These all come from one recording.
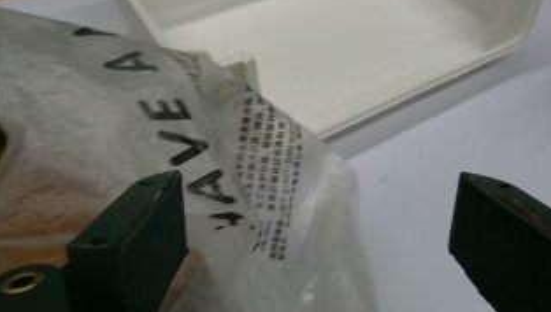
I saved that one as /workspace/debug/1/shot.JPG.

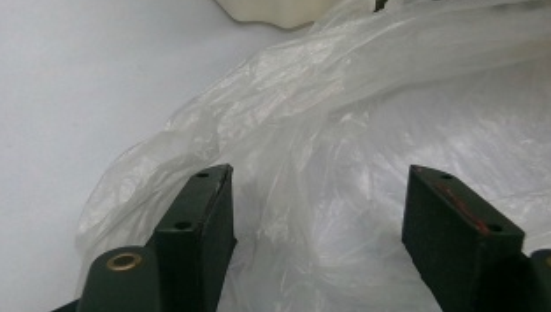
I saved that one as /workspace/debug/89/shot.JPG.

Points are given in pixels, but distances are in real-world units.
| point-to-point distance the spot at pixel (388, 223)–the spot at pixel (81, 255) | 8.4 centimeters |
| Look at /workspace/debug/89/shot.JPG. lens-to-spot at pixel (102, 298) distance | 5.5 centimeters |
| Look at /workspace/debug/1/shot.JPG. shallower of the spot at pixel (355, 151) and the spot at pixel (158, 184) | the spot at pixel (158, 184) |
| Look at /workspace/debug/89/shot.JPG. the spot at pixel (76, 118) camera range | 13.6 centimeters |
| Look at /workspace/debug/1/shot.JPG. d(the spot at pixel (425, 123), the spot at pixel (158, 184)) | 22.1 centimeters |
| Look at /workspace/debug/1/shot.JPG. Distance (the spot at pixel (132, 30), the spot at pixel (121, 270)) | 26.3 centimeters |
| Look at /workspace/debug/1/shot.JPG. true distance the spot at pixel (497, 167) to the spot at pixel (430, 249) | 8.2 centimeters |
